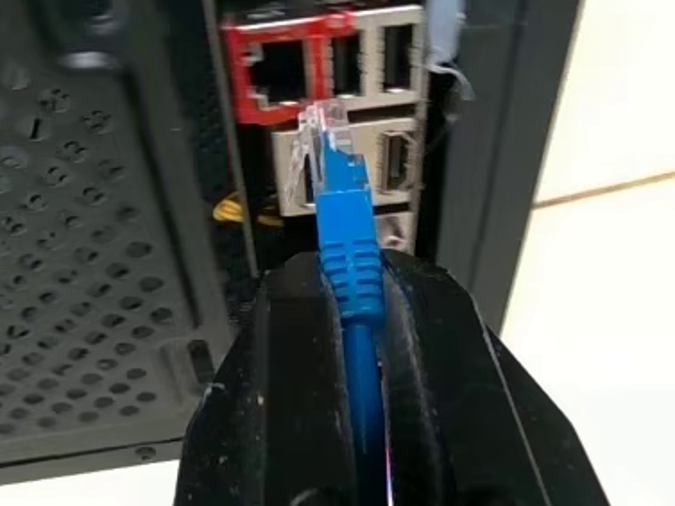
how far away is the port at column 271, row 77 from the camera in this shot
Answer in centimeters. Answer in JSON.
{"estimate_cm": 12}
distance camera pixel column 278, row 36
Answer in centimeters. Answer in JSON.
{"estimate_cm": 12}
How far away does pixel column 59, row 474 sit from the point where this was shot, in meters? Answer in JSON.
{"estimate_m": 0.20}
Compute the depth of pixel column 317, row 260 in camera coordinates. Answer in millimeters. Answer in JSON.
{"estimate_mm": 88}
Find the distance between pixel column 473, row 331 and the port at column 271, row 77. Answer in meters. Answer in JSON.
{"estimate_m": 0.07}
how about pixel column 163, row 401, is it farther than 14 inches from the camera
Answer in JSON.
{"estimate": false}
